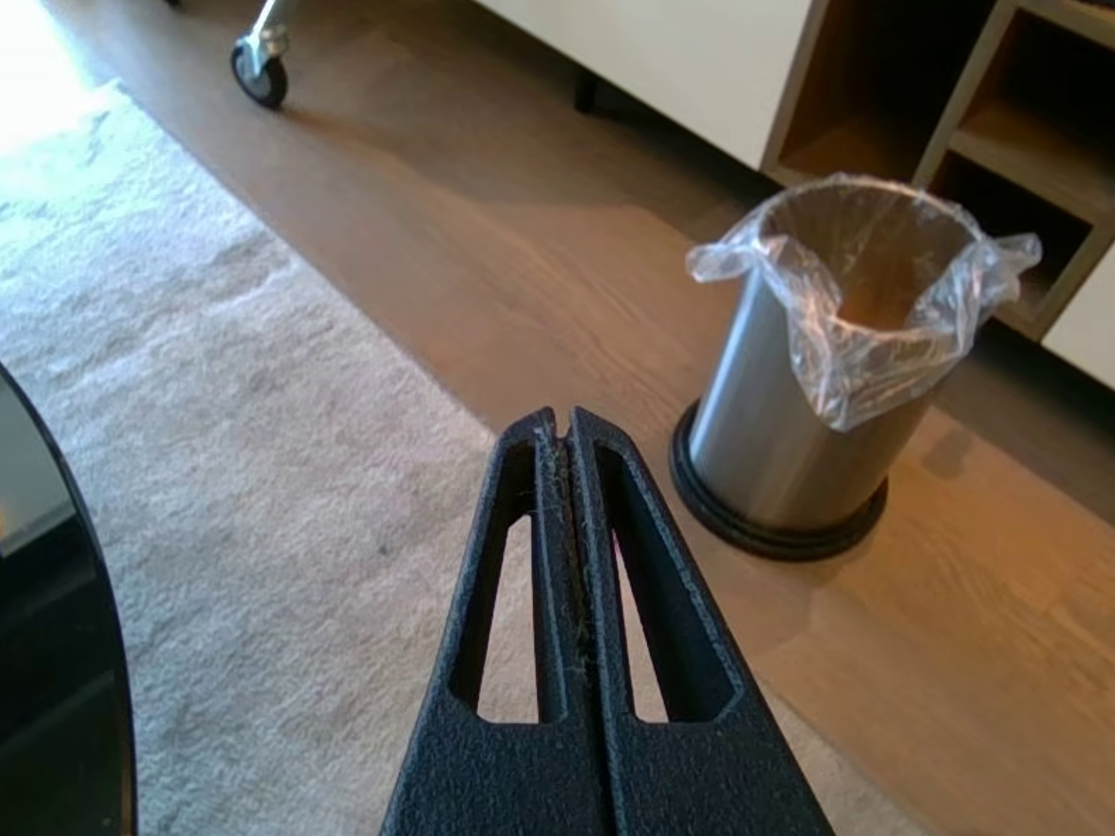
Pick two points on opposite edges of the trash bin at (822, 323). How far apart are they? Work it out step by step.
Physical size ~ 36.3 cm
Edges: (700, 519), (908, 188)
Size in pixels = sqrt((908 - 700)**2 + (519 - 188)**2) = 391 px
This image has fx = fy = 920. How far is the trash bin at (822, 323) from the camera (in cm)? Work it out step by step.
Distance from the camera = focal length * physical size / size in pixels = 920 * 36.3 / 391 = 85.4 cm
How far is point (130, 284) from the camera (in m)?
1.16
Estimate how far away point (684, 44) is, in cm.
113.0
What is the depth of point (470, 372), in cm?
108.3
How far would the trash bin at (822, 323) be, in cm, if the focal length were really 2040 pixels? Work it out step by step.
Distance from the camera = focal length * physical size / size in pixels = 2040 * 36.3 / 391 = 189.4 cm
